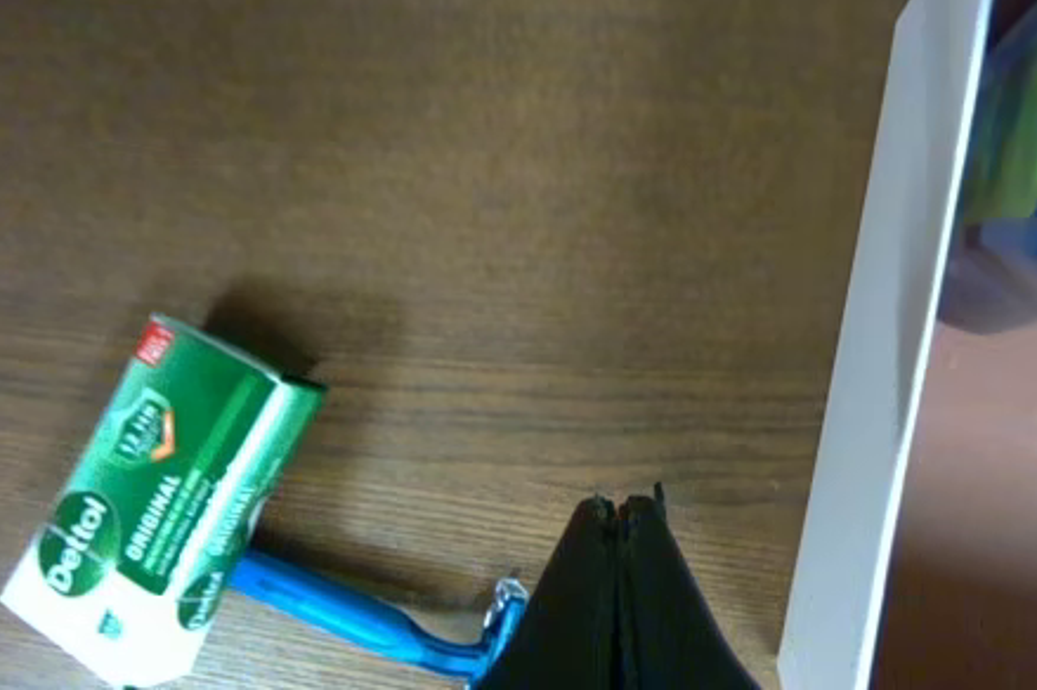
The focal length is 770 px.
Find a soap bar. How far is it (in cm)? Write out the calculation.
Position in the image: (164, 528)
Edges: (74, 467), (244, 549)
Apparent size = sqrt((244 - 74)^2 + (549 - 467)^2) = 189 px
Actual size ≈ 5.2 cm
Depth = focal length * actual size / apparent size = 770 * 5.2 / 189 = 21.2 cm
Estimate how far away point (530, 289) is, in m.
0.234
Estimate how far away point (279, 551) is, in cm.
23.5
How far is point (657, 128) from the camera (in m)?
0.235
